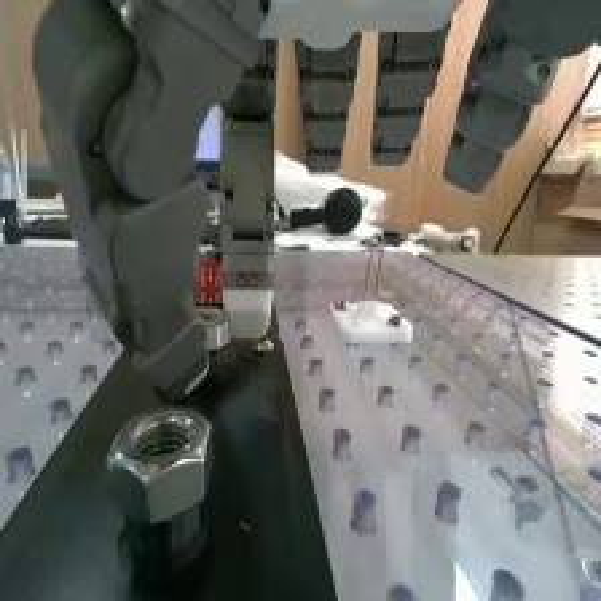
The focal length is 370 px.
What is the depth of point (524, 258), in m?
0.44
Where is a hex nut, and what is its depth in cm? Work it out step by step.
Location: (156, 465)
Opposite edges: (108, 465), (207, 465)
Size in the image = 207 - 108 = 99 px
Physical size ≈ 1.8 cm
Depth = focal length × physical size / size in the image = 370 × 1.8 / 99 = 6.7 cm
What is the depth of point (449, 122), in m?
2.62
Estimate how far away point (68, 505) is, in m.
0.08
